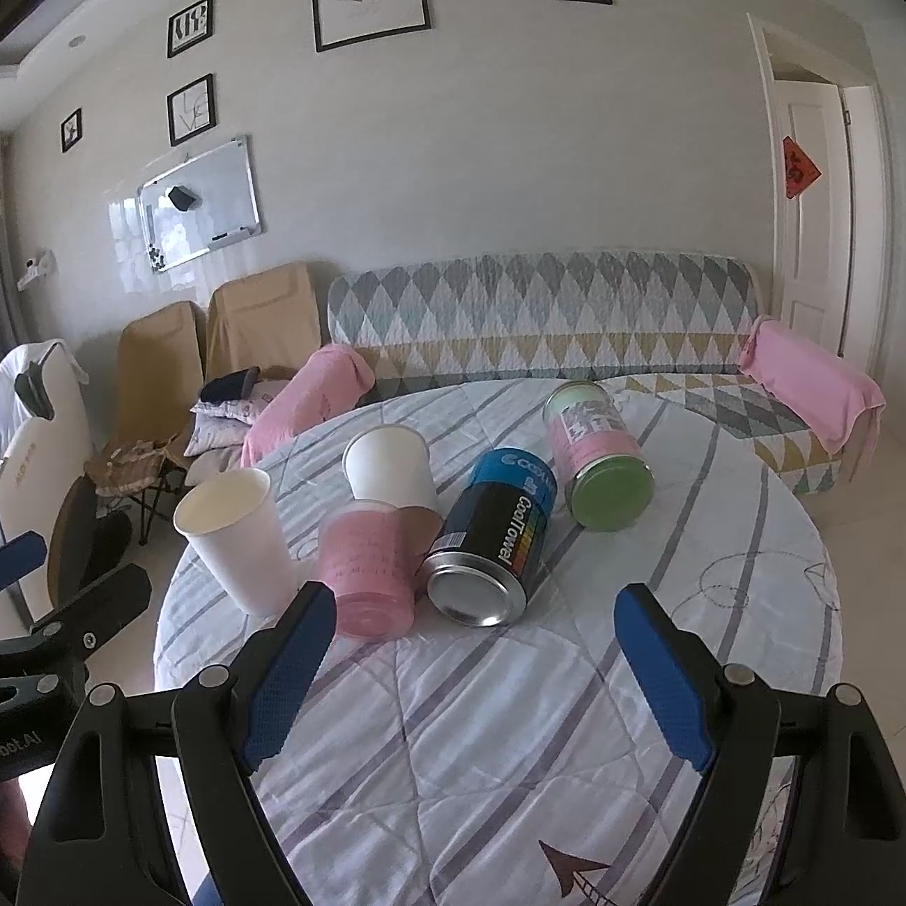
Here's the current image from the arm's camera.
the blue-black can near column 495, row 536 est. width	6cm.
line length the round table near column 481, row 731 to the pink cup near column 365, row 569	11cm.
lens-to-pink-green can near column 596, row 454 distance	28cm.
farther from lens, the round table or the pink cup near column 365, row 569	The pink cup.
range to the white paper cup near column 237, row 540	23cm.
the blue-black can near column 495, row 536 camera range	23cm.
